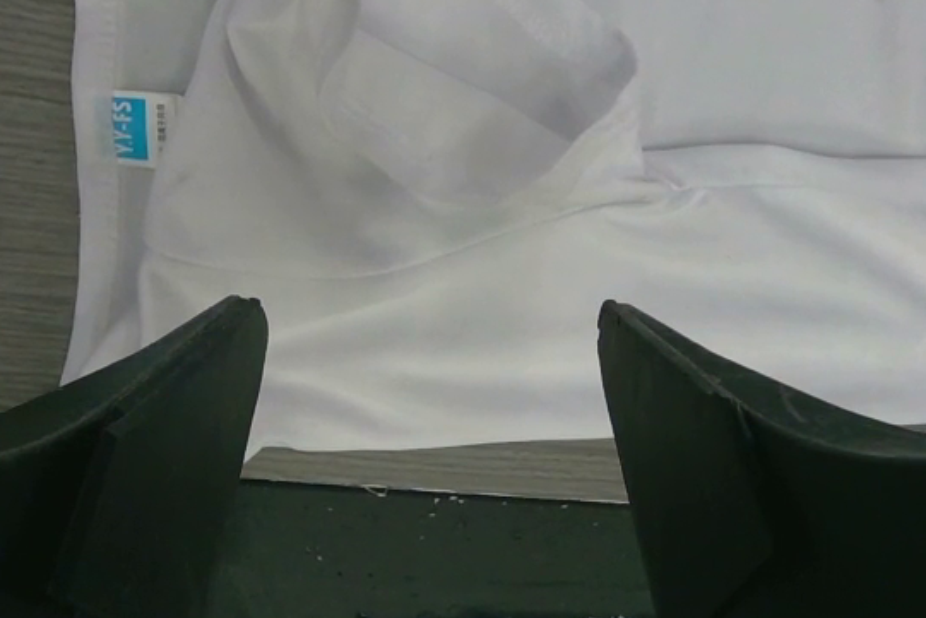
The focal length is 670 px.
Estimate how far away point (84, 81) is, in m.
0.203
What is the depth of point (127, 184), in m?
0.219
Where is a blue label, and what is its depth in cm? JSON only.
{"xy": [129, 112], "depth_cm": 20.9}
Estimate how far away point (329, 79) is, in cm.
22.2
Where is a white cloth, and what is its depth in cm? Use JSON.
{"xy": [430, 154], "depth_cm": 23.4}
